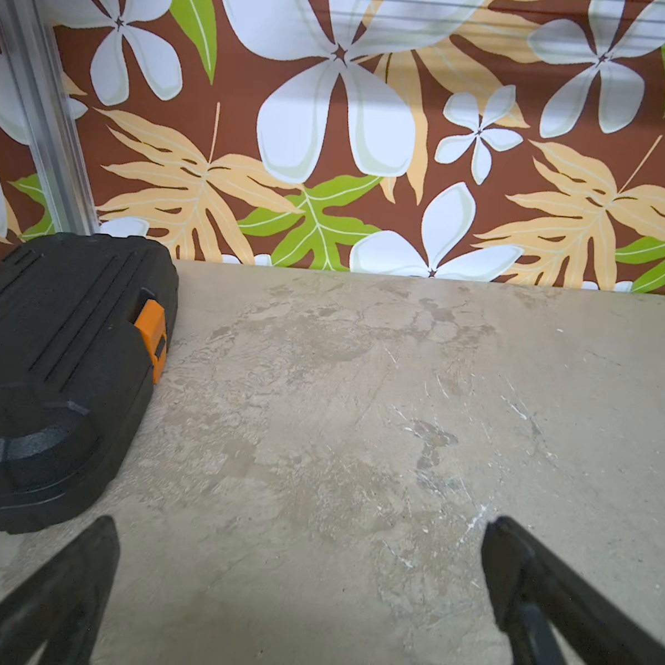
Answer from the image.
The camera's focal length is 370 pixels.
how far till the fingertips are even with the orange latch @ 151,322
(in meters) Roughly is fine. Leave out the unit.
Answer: 0.18
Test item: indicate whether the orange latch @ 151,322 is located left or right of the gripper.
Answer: left
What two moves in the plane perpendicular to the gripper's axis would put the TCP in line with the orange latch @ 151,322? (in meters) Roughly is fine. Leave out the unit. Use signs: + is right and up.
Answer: [-0.11, -0.03]
